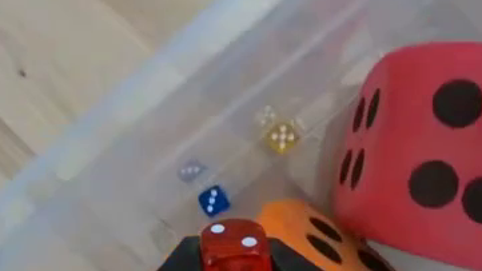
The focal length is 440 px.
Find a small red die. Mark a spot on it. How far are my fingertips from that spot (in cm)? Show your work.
Where the fingertips would meet: pixel (238, 257), depth: about 10.9 cm
Small red die: pixel (235, 262), depth: about 9.1 cm
Ahead = object depth - fingertip depth = 9.1 - 10.9 = -1.8 cm
Right of the fingertips: about -0.2 cm
Down from the fingertips: about -0.2 cm
Straight-line distance = sqrt(ahead^2 + right^2 + down^2) = sqrt((-1.8)^2 + (-0.2)^2 + (-0.2)^2) = 1.8 cm
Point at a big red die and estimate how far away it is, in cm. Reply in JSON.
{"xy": [471, 164], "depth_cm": 14.8}
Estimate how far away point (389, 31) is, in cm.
23.0
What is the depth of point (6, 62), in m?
0.26
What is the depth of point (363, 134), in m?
0.19
